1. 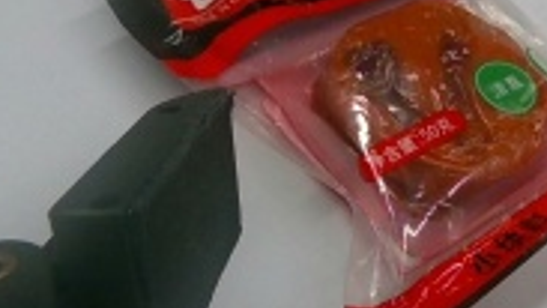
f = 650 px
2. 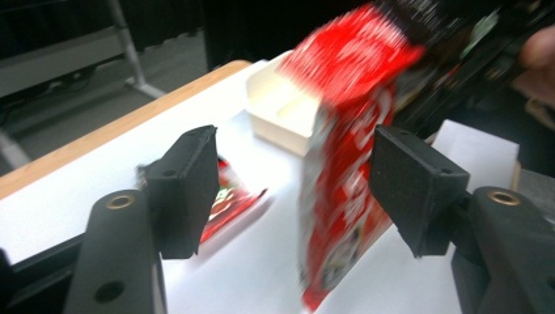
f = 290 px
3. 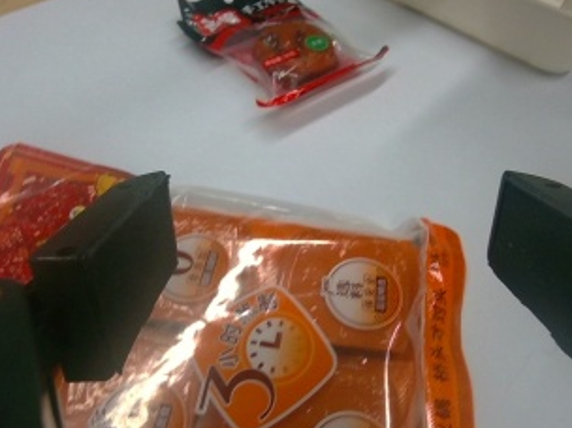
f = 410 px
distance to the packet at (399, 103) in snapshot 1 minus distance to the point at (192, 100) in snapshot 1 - 5 centimeters
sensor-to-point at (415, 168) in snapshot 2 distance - 8 centimeters
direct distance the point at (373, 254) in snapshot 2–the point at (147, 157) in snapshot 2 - 33 centimeters
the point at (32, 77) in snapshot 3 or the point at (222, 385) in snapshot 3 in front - the point at (222, 385) in snapshot 3
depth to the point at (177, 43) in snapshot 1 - 18 centimeters
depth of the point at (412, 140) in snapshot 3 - 27 centimeters
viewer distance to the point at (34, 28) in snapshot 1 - 20 centimeters
